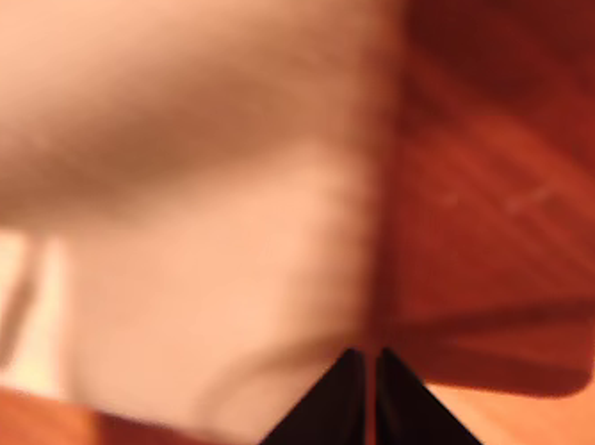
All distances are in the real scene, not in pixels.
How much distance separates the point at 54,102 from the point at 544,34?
0.076m

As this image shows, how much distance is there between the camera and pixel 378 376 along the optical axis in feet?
0.394

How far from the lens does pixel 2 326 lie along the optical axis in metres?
0.156

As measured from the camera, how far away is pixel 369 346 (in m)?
0.141

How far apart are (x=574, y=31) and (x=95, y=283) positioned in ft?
0.298

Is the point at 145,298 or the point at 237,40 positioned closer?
the point at 237,40

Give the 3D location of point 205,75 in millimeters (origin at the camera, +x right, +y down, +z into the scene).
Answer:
(-14, -22, 124)

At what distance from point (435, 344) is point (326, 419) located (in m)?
0.040

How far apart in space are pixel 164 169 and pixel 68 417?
0.061 m

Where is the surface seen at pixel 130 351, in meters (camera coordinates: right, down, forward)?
(-0.030, 0.024, 0.153)

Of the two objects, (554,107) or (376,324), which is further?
(376,324)

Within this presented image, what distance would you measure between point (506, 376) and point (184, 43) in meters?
0.077

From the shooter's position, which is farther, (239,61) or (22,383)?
(22,383)

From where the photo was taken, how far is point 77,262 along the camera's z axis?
0.477ft

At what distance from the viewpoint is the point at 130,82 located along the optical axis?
12.7cm

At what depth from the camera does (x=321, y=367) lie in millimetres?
145

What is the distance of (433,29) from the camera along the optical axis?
0.371 feet

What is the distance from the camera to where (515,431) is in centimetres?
14.3

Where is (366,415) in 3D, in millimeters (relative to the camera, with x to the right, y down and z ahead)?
(10, 28, 116)

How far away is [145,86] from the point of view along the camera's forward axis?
12.7 centimetres

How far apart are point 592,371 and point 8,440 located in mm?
115
